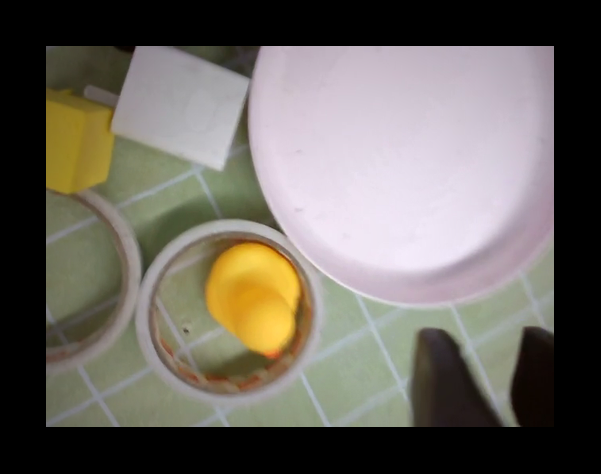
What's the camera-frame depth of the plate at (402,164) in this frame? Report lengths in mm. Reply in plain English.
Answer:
It's roughly 288 millimetres from the lens.
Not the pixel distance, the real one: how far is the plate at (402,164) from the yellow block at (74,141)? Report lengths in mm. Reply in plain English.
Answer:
My estimate is 178 millimetres.
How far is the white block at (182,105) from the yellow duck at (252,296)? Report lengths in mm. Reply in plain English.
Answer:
The distance is about 104 millimetres.
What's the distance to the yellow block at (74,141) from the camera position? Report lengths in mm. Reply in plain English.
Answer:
Maybe 210 millimetres.
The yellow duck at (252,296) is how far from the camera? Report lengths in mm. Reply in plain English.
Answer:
It's 245 millimetres away.
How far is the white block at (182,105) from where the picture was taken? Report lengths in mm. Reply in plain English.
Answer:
Depth: 246 millimetres.
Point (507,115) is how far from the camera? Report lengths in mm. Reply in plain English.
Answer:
About 299 millimetres from the camera.
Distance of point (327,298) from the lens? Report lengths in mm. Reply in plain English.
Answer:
Its depth is about 292 millimetres.
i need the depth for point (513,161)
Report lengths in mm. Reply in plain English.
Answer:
304 millimetres from the camera.
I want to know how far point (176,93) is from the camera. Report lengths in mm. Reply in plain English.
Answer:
It's roughly 245 millimetres from the lens.
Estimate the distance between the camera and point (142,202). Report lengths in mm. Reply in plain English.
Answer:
Looks like 260 millimetres.
